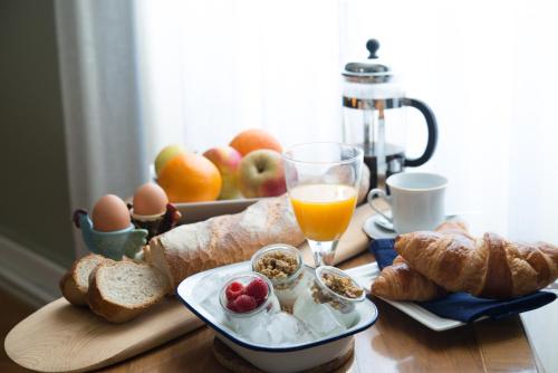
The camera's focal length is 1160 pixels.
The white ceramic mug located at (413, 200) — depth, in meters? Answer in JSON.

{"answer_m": 1.42}

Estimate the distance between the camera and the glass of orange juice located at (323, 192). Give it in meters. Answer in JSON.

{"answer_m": 1.36}

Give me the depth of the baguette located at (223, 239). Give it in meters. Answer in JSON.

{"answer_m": 1.39}

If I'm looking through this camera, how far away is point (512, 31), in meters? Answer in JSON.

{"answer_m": 1.52}

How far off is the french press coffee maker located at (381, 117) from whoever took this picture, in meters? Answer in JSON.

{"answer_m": 1.58}

